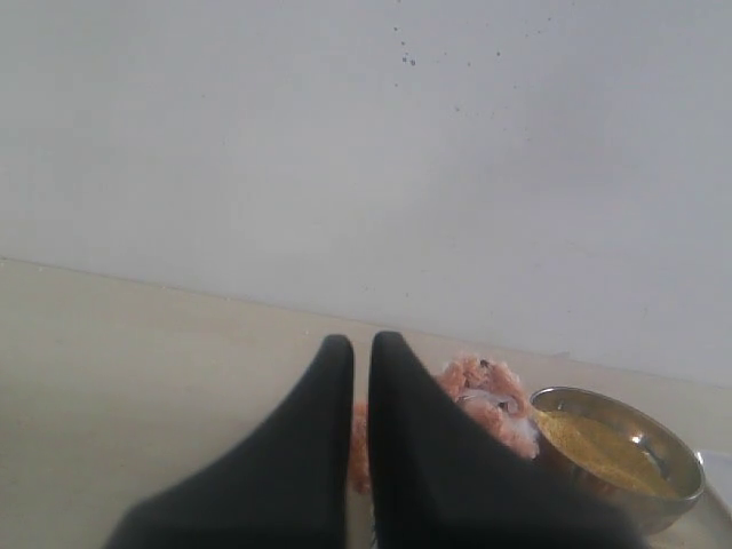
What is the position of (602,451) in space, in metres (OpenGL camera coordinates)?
(0.203, -0.173, -0.485)

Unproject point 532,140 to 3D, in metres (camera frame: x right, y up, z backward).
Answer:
(0.191, 0.124, -0.642)

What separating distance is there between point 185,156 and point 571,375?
21.40 inches

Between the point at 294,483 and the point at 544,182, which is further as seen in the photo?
the point at 544,182

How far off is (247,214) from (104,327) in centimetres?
20.0

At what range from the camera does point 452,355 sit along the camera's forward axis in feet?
2.304

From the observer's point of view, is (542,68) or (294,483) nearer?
(294,483)

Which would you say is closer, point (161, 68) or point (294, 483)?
point (294, 483)

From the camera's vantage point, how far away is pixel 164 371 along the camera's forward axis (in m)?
0.540

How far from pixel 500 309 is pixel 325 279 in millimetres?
229

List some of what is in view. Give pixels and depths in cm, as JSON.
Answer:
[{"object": "bowl", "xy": [676, 503], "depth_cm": 40.8}]

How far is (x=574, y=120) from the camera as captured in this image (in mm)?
633

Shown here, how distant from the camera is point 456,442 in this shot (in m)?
0.071

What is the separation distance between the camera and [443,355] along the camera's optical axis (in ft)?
2.288

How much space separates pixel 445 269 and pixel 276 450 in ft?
2.127

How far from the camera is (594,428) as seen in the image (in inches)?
20.36

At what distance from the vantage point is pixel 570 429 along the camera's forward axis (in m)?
0.504

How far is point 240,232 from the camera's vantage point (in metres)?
0.688
